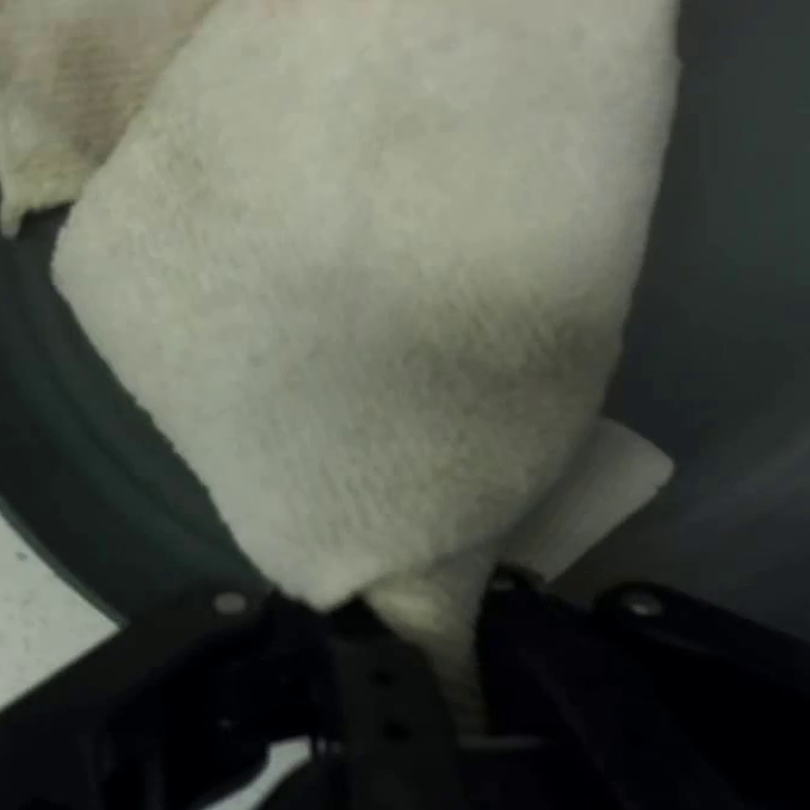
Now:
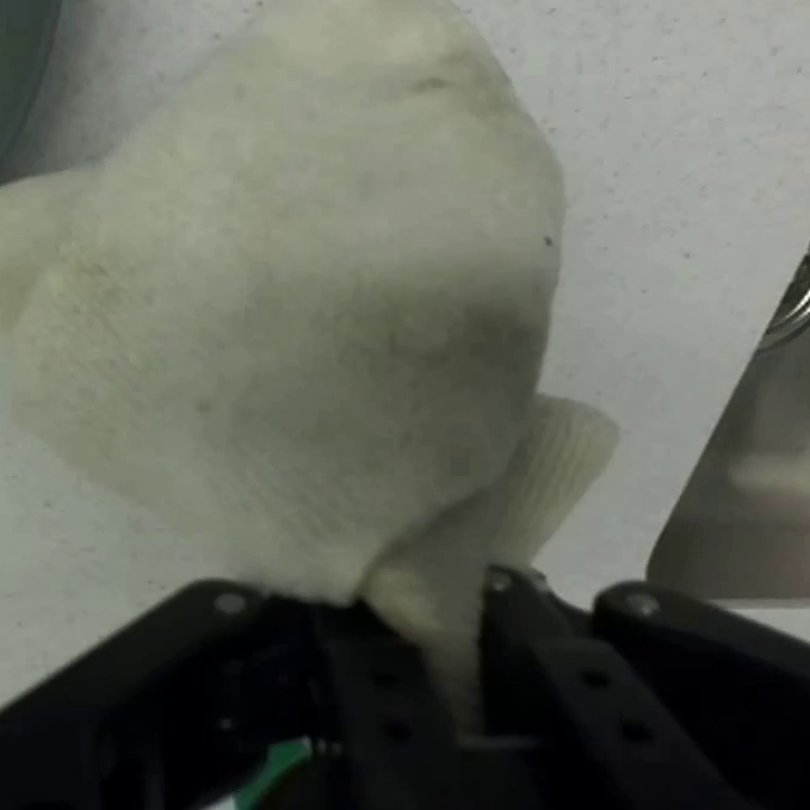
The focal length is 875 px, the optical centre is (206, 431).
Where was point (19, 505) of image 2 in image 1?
out of view
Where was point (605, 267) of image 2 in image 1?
out of view
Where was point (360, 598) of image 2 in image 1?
on the gripper
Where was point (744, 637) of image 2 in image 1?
on the gripper
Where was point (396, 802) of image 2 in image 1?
on the gripper
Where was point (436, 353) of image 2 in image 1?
moved
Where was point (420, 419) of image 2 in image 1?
moved
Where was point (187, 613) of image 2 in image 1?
on the gripper
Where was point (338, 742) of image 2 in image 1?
on the gripper
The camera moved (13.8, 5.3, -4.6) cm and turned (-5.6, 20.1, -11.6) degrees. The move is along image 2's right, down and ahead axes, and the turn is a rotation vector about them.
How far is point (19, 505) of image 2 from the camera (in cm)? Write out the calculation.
In image 1: out of view, so can't triangulate
Estimated depth: about 33.4 cm
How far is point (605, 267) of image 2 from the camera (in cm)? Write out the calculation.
In image 1: out of view, so can't triangulate
Estimated depth: about 35.6 cm
